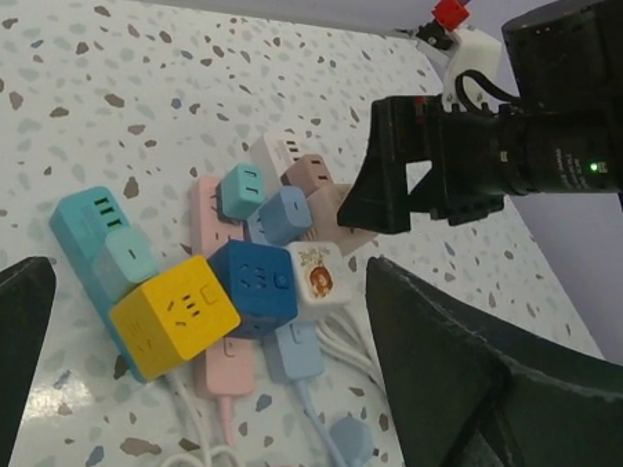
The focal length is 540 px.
As the camera sees it, on which side, left or right, is the white cube at pixel (318, 274) free to be touched without a sideways swipe also catching the yellow cube at pixel (176, 315)?
right
Which word, left or right, makes 'the white cube at pixel (318, 274) is not to the ___ of the gripper' true from the camera's view?
left
Which way must the camera pan, left or right, for the yellow cube at pixel (176, 315) to arrive at the middle of the frame?
left
